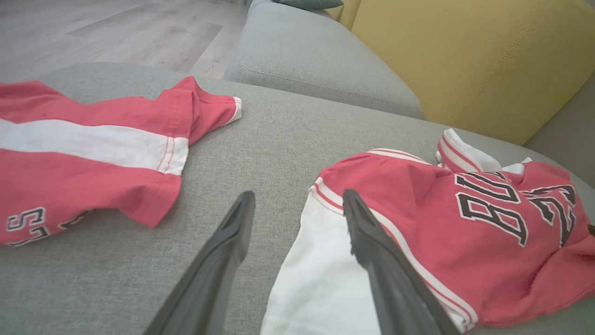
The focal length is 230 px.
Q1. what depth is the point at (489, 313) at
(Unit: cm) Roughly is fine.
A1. Around 16 cm

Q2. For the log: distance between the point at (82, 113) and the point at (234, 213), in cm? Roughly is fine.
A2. Around 19 cm

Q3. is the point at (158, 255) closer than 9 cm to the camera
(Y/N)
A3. N

